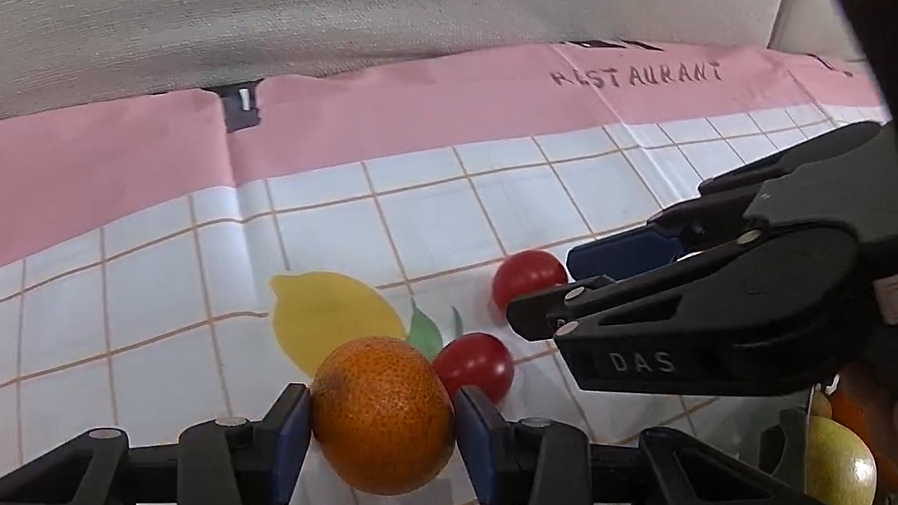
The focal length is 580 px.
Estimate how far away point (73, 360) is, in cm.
22.0
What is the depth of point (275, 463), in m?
0.10
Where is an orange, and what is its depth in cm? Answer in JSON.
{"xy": [384, 416], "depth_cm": 13.6}
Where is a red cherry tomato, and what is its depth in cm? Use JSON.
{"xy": [533, 270], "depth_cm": 23.2}
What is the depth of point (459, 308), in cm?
24.6
